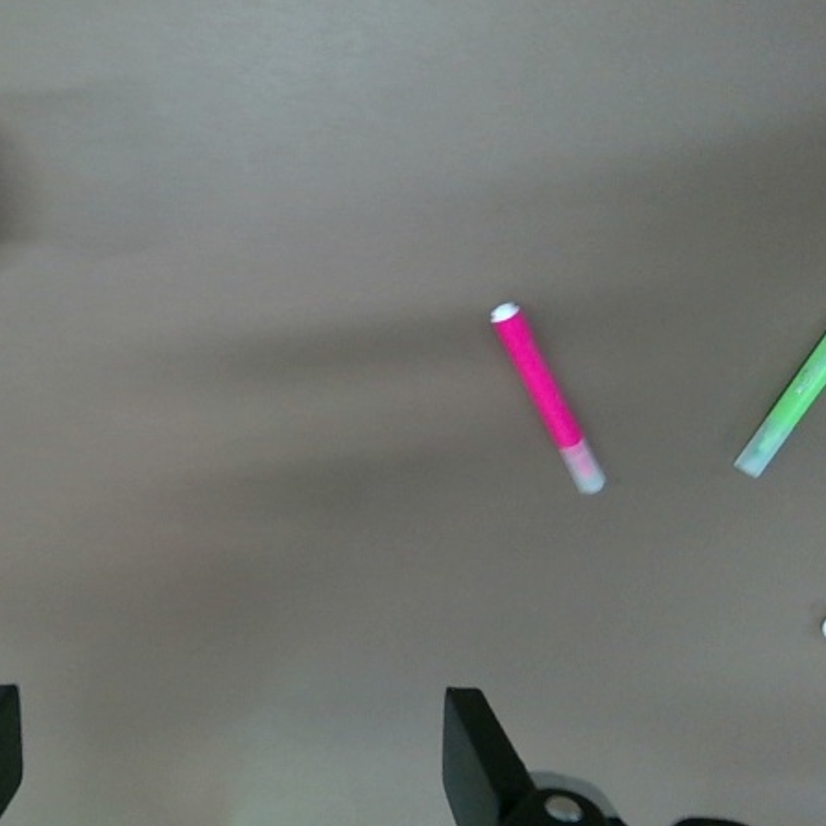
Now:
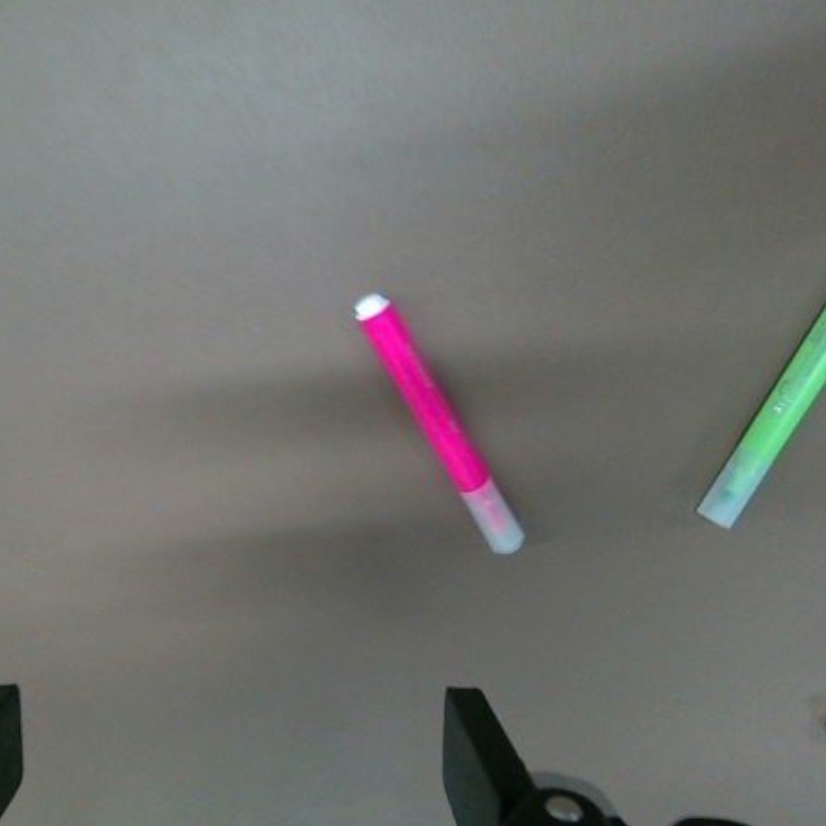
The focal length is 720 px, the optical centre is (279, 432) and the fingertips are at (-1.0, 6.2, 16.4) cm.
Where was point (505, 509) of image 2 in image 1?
[592, 459]
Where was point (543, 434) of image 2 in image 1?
[623, 405]
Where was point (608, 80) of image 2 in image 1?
[680, 149]
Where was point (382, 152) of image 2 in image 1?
[516, 199]
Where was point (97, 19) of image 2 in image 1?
[318, 102]
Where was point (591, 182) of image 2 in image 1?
[665, 221]
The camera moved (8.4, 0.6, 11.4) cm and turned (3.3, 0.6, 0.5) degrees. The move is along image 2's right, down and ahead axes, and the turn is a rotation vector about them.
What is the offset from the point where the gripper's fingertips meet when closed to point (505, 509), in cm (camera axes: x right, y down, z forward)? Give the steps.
In image 1: (592, 459)
Lens distortion: small
Without the rotation = (592, 459) rotated by (-3.3, -0.6, -0.5) degrees = (585, 498)
Shift in x = 585 - 505 = 80 px
Pixels from centre = 585 - 279 = 306 px
Depth = (focal length * move right - pixels from centre * move ahead) / shift = (720 * 8.4 - 306 * 11.4) / 80 = (6048 - 3488.4) / 80 = 2559.6 / 80 = 32.0 cm
Right of the camera = (x - centre x) * depth / focal length = (505 - 279) * 32.0 / 720 = 10.0 cm
Down from the camera = (y - centre y) * depth / focal length = (509 - 432) * 32.0 / 720 = 3.4 cm
From the fingertips = (right, down, depth) - fingertips = (10.0, 3.4, 32.0) - (-1.0, 6.2, 16.4) = (11.0, -2.8, 15.6) cm
Between the fingers? no
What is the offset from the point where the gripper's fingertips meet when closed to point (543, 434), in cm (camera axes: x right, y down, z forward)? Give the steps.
In image 1: (623, 405)
Lens distortion: small
Without the rotation = (623, 405) rotated by (-3.3, -0.6, -0.5) degrees = (614, 444)
Shift in x = 614 - 543 = 71 px
Pixels from centre = 614 - 279 = 335 px
Depth = (focal length * move right - pixels from centre * move ahead) / shift = (720 * 8.4 - 335 * 11.4) / 71 = (6048 - 3819) / 71 = 2229 / 71 = 31.4 cm
Right of the camera = (x - centre x) * depth / focal length = (543 - 279) * 31.4 / 720 = 11.5 cm
Down from the camera = (y - centre y) * depth / focal length = (434 - 432) * 31.4 / 720 = 0.1 cm
From the fingertips = (right, down, depth) - fingertips = (11.5, 0.1, 31.4) - (-1.0, 6.2, 16.4) = (12.5, -6.1, 15.0) cm
Between the fingers? no
